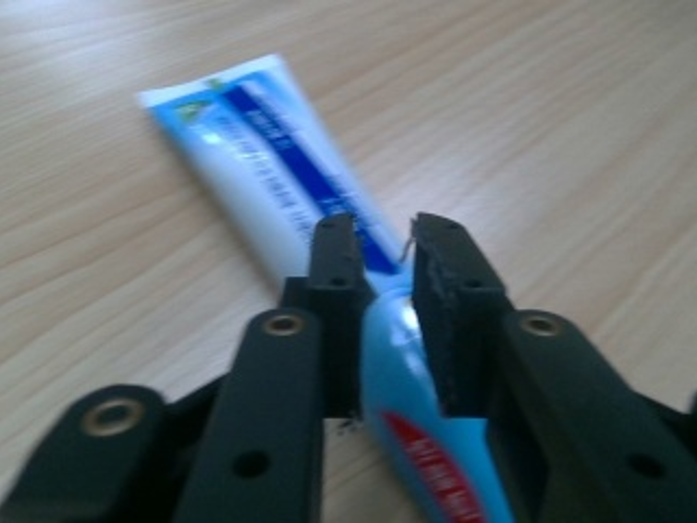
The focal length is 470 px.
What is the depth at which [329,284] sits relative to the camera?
8.2 cm

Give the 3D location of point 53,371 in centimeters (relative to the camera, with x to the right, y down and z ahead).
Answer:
(-9.0, 3.4, 14.4)

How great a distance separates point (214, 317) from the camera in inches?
6.14

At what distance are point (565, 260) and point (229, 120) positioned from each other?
0.439ft

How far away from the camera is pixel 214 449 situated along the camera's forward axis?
0.05m

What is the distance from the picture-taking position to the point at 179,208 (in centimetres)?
17.3

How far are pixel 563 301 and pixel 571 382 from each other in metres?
0.12

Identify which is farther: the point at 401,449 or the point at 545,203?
the point at 545,203

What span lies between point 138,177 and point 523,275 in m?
0.15

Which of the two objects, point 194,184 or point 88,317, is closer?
point 88,317

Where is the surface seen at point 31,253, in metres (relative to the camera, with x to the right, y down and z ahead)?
(-0.107, -0.003, 0.161)

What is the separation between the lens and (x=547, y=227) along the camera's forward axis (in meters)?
0.18

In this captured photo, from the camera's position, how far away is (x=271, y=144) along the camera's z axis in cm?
16.3

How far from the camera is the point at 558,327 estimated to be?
0.07 meters

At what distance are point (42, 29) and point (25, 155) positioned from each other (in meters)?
0.07

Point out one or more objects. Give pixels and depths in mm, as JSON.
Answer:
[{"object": "toothpaste tube", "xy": [275, 164], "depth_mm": 157}]

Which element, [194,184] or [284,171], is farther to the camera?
[194,184]

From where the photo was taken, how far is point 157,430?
0.06 metres
